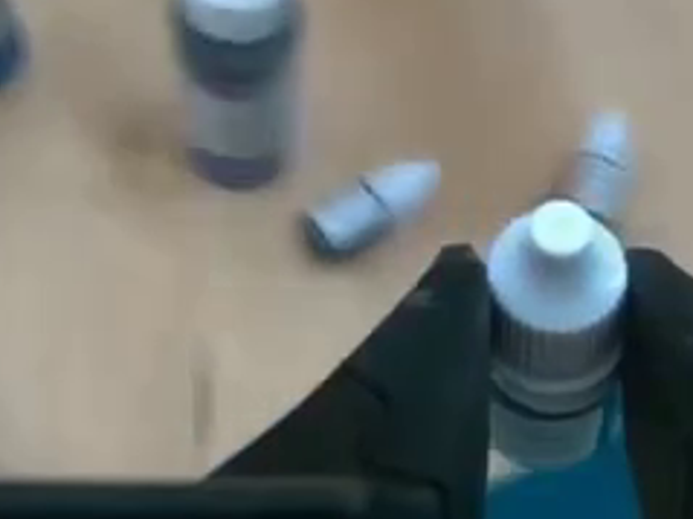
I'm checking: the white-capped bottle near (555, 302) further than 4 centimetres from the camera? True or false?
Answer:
true
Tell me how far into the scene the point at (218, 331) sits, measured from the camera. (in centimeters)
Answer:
~29.6 centimetres
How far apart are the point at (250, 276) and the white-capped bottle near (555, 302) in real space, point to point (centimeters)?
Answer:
~21.7 centimetres
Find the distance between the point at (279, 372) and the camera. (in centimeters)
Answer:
~29.3 centimetres
